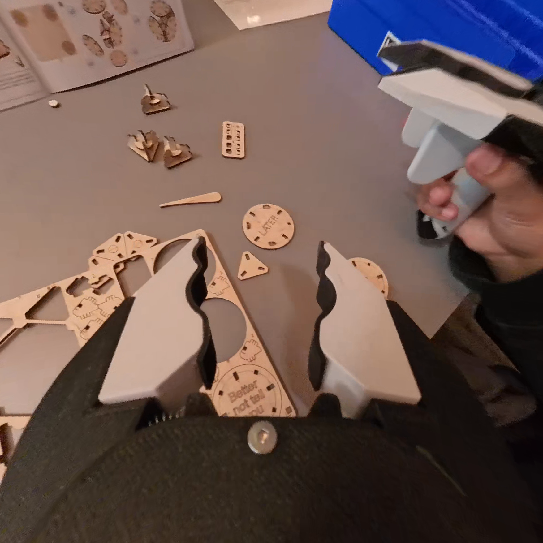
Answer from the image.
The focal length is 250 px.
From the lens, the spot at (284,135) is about 11.9in away.
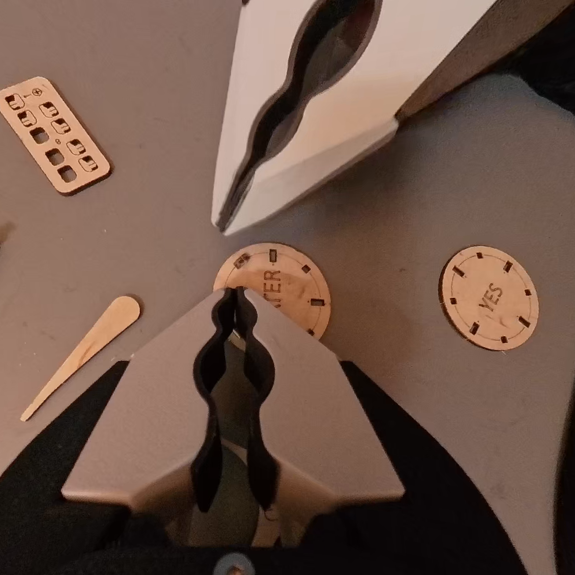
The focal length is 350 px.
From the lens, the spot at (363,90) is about 4.5in away.
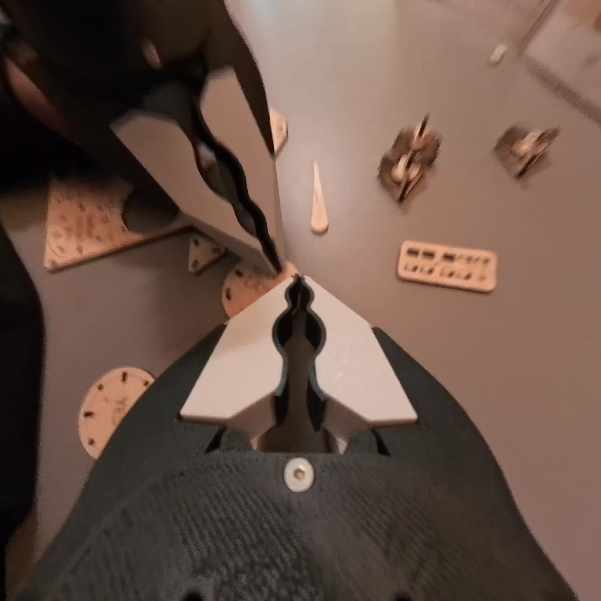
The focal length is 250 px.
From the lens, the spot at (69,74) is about 3.8in away.
